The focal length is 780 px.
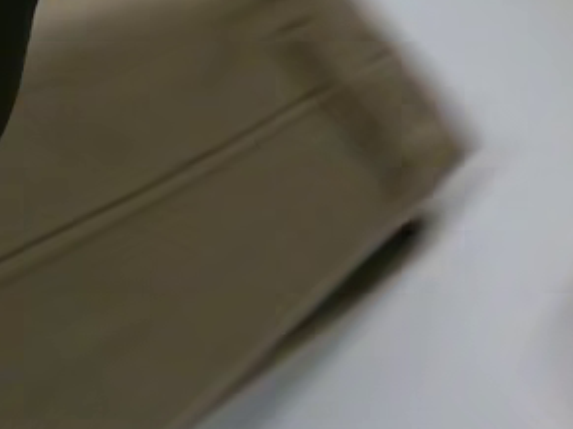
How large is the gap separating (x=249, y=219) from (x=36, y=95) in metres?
0.061

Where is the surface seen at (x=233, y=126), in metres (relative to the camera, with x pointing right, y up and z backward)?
(-0.015, 0.026, -0.227)

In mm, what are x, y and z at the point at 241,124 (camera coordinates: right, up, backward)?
(-13, 26, -229)

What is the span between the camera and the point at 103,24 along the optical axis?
220mm

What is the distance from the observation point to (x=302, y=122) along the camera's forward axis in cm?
24.4

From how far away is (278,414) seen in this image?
0.189m

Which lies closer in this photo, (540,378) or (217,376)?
(217,376)

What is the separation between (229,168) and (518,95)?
0.185 meters

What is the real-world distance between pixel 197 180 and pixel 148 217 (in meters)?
0.020

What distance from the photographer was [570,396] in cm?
25.2

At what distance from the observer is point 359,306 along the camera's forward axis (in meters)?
0.221

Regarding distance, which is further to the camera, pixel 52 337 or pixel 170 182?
pixel 170 182

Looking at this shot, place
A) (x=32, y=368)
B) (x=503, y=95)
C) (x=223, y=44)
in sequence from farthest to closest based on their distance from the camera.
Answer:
(x=503, y=95), (x=223, y=44), (x=32, y=368)

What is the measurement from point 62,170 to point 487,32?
249mm

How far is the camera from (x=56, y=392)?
16.3 centimetres

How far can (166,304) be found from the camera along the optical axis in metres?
0.186

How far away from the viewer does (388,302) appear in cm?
22.8

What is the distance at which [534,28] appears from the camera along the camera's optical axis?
410 mm

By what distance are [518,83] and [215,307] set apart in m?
0.224

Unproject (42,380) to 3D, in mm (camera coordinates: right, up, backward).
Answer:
(-47, -32, -163)

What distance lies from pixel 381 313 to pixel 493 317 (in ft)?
0.160

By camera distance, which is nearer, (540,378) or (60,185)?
(60,185)

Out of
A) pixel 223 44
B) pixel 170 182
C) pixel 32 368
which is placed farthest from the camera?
pixel 223 44
